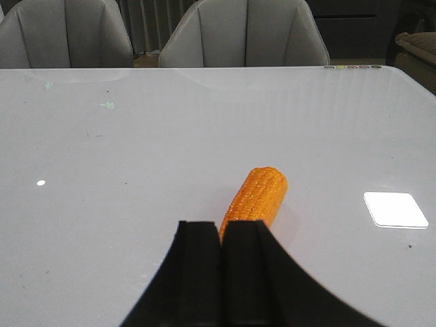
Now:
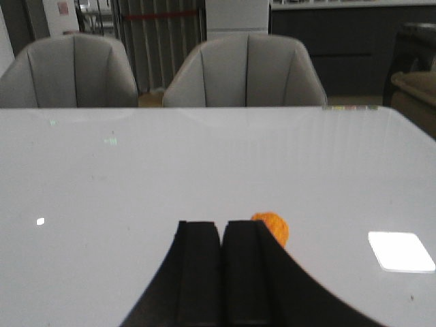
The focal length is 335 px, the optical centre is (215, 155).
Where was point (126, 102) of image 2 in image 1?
[121, 63]
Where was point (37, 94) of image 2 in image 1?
[29, 53]
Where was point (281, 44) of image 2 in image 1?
[283, 0]
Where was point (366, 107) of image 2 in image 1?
[369, 67]
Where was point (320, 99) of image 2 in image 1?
[322, 58]
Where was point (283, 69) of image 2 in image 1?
[284, 27]
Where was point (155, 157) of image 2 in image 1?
[152, 118]
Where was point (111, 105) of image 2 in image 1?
[106, 66]
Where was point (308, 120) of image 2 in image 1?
[309, 80]
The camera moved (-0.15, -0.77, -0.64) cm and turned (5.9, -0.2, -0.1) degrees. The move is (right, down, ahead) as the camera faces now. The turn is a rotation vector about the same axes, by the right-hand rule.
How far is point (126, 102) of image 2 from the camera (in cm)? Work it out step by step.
Match in image 1: (121, 63)
Lens distortion: small
With the camera's turn undone = (121, 63) rotated by (-5.9, 0.2, 0.1) degrees = (124, 99)
Shift in y = 99 - 102 = -3 px, too small to triangulate
Depth by eye ≈ 110.6 cm
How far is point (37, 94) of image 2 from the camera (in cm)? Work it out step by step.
Match in image 1: (29, 53)
Lens distortion: small
With the camera's turn undone = (29, 53) rotated by (-5.9, 0.2, 0.1) degrees = (35, 90)
Shift in y = 90 - 94 = -4 px, too small to triangulate
Depth by eye ≈ 118.2 cm
